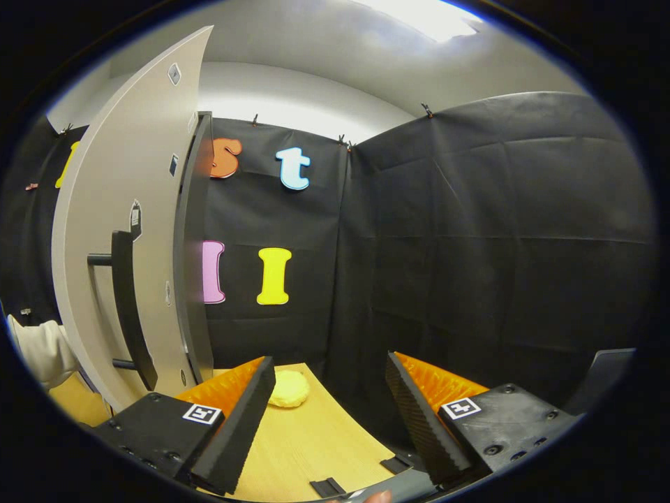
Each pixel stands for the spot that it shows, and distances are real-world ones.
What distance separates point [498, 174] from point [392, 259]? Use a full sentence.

A string stretched from point [498, 174] to point [392, 259] would measure 38.5 centimeters.

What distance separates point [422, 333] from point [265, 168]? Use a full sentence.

A string stretched from point [422, 333] to point [265, 168] would measure 74.1 centimeters.

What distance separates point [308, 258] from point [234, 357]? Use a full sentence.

A string stretched from point [308, 258] to point [234, 357] would measure 46.8 centimeters.

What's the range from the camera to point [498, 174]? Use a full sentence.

The camera sees point [498, 174] at a depth of 37.1 centimeters.

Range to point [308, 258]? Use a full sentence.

Seen from the camera, point [308, 258] lies at a depth of 76.5 centimeters.

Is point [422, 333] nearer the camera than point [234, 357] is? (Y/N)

Y

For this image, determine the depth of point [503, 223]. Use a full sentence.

Point [503, 223] is at a depth of 37.0 centimeters.

